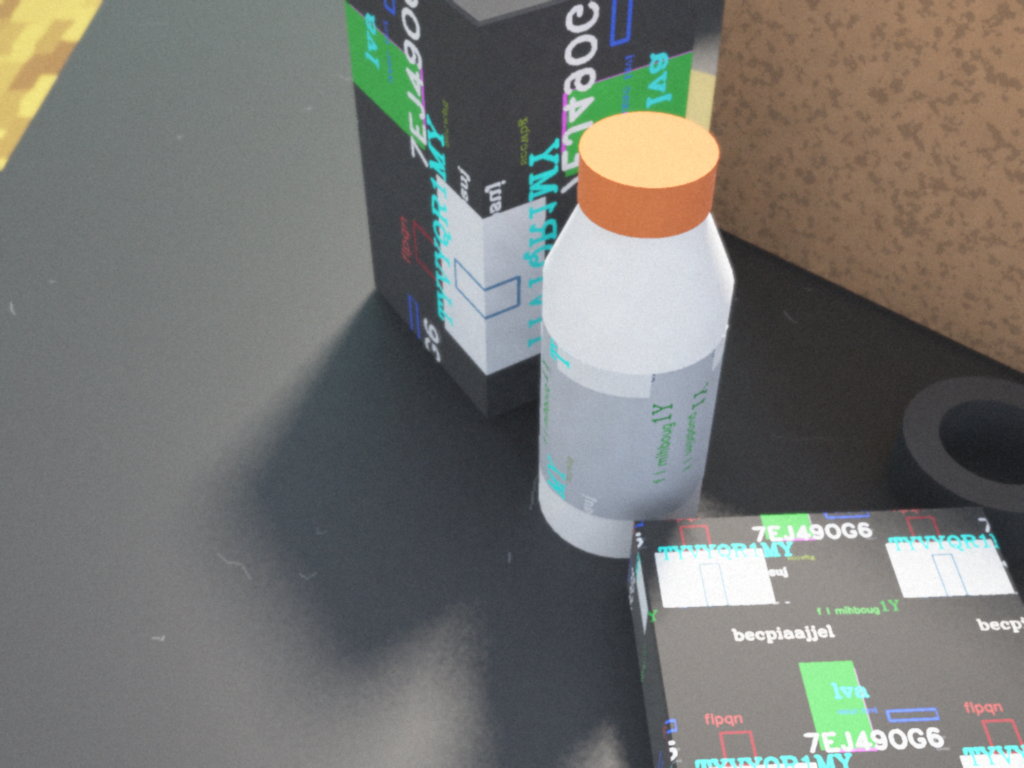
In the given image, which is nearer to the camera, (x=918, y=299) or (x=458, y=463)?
(x=458, y=463)

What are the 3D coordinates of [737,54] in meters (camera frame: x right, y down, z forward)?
(0.072, -0.105, 0.379)

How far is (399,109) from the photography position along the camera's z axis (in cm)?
32.6

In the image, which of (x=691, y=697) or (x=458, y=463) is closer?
(x=691, y=697)

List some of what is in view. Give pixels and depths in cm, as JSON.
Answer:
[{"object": "bottle", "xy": [632, 333], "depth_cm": 26.4}]

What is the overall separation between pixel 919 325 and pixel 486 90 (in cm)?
18.2

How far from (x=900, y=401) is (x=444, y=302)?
142 millimetres

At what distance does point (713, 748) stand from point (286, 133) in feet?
1.032

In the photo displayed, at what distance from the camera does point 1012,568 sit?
31.5 centimetres

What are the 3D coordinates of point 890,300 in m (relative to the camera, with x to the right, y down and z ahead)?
(0.124, -0.027, 0.388)

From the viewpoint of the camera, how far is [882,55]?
0.344 m

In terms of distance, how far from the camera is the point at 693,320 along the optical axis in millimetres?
265

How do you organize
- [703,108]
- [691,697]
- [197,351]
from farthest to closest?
1. [703,108]
2. [197,351]
3. [691,697]

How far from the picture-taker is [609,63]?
11.65 inches

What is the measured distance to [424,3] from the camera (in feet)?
0.944

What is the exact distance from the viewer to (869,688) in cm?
25.8

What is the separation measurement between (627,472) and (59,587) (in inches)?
5.98

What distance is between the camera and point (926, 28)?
33.0cm
